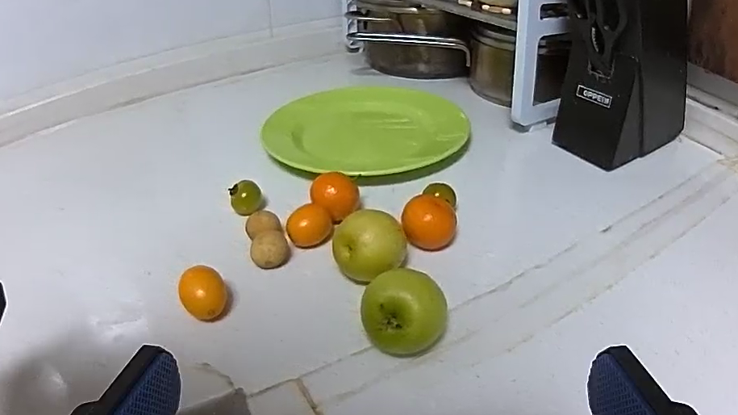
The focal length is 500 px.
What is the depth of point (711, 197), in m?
0.427
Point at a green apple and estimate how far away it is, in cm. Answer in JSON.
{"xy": [402, 306], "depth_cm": 26.9}
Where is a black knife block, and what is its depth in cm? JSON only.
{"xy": [621, 109], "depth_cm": 44.0}
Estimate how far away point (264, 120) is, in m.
0.590
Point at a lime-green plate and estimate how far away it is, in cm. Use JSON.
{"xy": [357, 131], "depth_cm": 54.6}
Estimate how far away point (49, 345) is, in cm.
28.6
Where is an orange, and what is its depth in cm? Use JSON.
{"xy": [428, 222], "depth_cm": 35.9}
